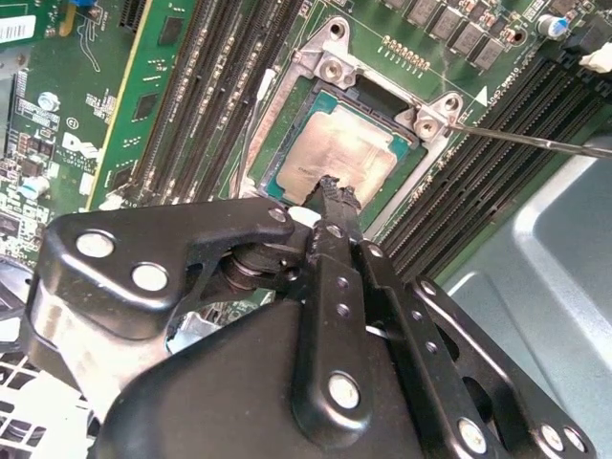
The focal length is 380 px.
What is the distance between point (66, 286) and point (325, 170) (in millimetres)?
121

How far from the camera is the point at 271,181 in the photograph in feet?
0.57

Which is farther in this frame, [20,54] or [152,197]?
[152,197]

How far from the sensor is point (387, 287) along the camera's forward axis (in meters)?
0.10

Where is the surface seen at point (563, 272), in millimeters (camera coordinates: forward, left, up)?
(154, -106, -18)

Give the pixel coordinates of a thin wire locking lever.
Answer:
(535, 141)

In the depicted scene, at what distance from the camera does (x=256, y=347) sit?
6.8cm

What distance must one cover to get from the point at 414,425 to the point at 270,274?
5.6cm

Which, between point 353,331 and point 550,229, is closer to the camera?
point 353,331

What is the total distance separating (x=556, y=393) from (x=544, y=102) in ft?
0.37

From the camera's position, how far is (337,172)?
0.17m

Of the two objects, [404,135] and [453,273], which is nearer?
[404,135]

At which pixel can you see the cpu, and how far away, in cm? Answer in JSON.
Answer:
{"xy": [339, 154], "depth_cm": 16.3}

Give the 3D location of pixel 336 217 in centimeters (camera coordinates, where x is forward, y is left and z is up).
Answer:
(13.6, -1.1, 0.4)

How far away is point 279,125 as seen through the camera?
0.535 ft

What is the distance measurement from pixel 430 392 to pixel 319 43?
0.13 m

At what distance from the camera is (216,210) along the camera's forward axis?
0.10 m

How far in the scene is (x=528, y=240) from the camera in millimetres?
176

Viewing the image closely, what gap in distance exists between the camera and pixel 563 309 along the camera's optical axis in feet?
0.48
